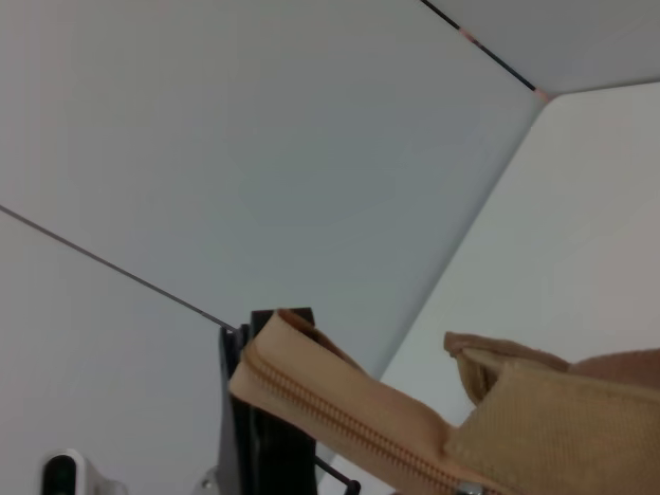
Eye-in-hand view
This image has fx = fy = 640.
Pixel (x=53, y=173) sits 60.6 centimetres from the camera.
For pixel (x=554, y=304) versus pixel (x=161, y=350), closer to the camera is pixel (x=554, y=304).
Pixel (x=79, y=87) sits 60.3 centimetres from the camera.
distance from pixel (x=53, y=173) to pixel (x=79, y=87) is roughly 8.5 centimetres
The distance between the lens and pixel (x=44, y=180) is 60.5 centimetres.
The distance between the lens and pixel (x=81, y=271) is 62.4 centimetres.
